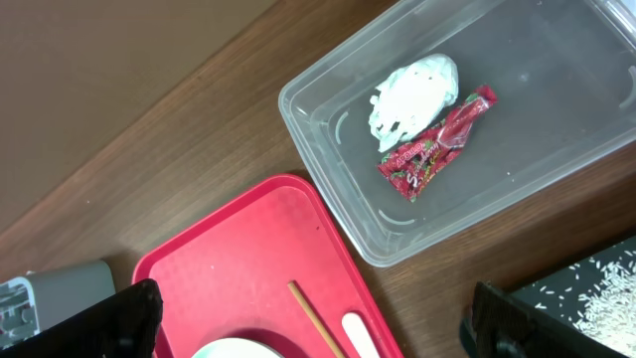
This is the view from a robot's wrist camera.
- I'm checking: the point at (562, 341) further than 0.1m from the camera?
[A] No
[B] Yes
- A
